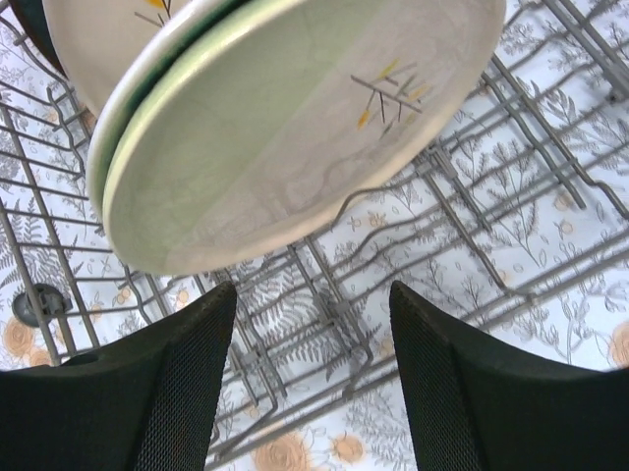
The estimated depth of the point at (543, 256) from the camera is 0.264 meters.
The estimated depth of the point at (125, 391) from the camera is 0.064 meters.
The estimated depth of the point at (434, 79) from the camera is 0.204 meters.
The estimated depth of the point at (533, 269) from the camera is 0.265 meters.
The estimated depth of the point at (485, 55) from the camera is 0.206 meters.
